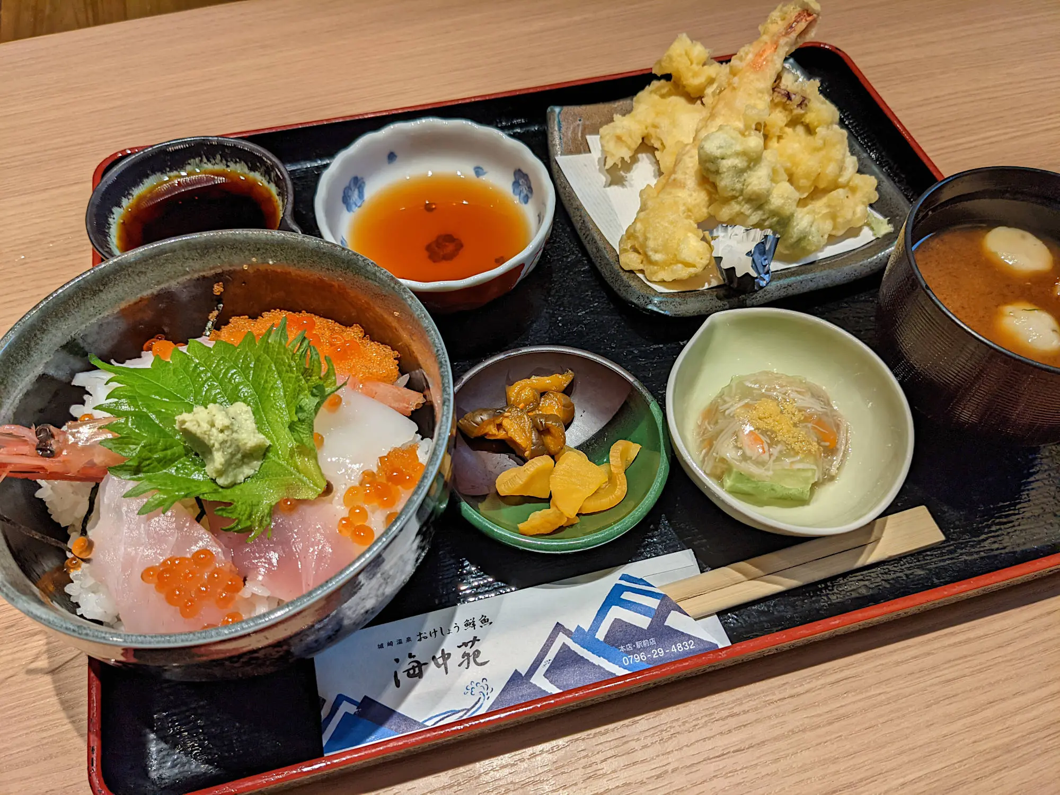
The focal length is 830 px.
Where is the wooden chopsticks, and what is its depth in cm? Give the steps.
Pixel: (805, 563)
Opposite edges: (676, 601), (937, 524)
Apparent span = √((937 − 676)² + (601 − 524)²) = 272 px
True span ≈ 8.8 cm
Distance = focal length × true span / apparent span = 830 × 8.8 / 272 = 26.9 cm
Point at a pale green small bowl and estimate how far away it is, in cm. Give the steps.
Pixel: (820, 368)
Opposite edges: (693, 336), (899, 486)
Apparent span = √((899 − 693)² + (486 − 336)²) = 255 px
True span ≈ 9.2 cm
Distance = focal length × true span / apparent span = 830 × 9.2 / 255 = 29.9 cm
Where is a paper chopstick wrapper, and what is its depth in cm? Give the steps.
Pixel: (505, 652)
Opposite edges: (321, 699), (715, 617)
Apparent span = √((715 − 321)² + (699 − 617)²) = 402 px
True span ≈ 12.2 cm
Distance = focal length × true span / apparent span = 830 × 12.2 / 402 = 25.2 cm
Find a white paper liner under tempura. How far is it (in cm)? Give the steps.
Pixel: (625, 202)
Opposite edges: (558, 164), (870, 240)
Apparent span = √((870 − 558)² + (240 − 164)²) = 321 px
True span ≈ 13.8 cm
Distance = focal length × true span / apparent span = 830 × 13.8 / 321 = 35.7 cm
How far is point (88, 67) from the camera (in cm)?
40.3
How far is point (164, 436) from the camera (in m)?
0.23
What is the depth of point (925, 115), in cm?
40.0
